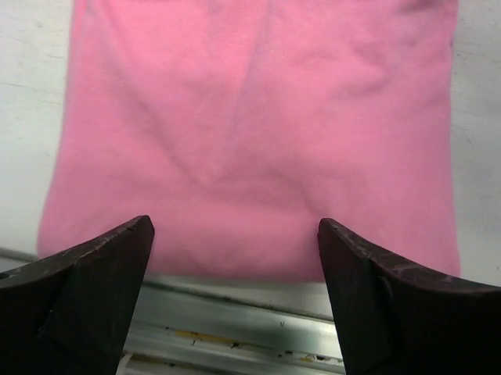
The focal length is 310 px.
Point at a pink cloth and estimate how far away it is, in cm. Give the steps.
Position in the image: (243, 121)
Edges: (61, 140), (448, 140)
Span in pixels = 448 - 61 = 387 px
True span ~ 20.3 cm
Distance = focal length * true span / span in pixels = 310 * 20.3 / 387 = 16.3 cm
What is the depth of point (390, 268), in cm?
8.4
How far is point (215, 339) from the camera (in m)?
0.180
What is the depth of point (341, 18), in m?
0.157
